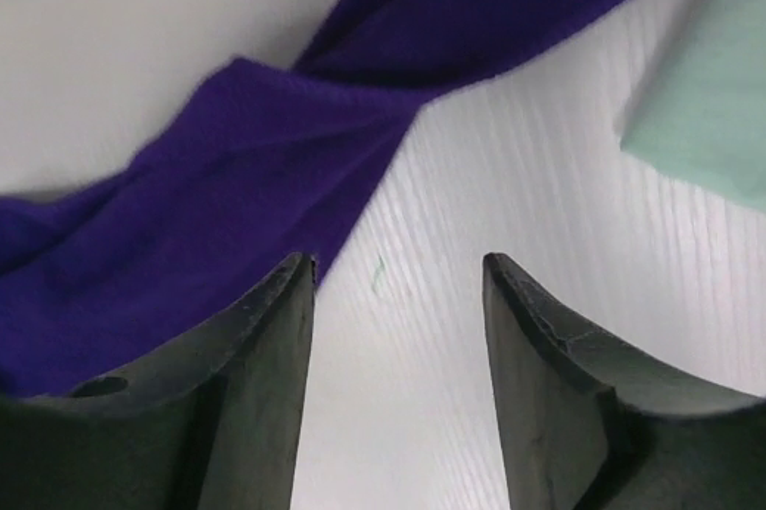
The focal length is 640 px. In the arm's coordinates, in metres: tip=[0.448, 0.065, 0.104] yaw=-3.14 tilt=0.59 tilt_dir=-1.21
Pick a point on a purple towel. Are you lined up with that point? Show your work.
Purple towel: at (13, 294)
Spot straight below the gripper: (457, 157)
Offset right in the picture: about -0.200 m
Offset up in the picture: about -0.075 m
Picture right, in the arm's axes = (cos(yaw), sin(yaw)) = (cos(-3.14), sin(-3.14)) = (-1.000, -0.002)
Picture up, in the arm's axes = (-sin(yaw), cos(yaw)) = (0.002, -1.000)
Move = offset right * picture right + offset up * picture up = -0.200 * (-1.000, -0.002) + (-0.075) * (0.002, -1.000) = (0.200, 0.075) m
Goal = tip + move = (0.448, 0.065) + (0.200, 0.075) = (0.648, 0.140) m
Distance to move = sqrt(0.200^2 + 0.075^2) = 0.214 m
Lined up (within 0.02 m)? 0.214 >= 0.02, so no
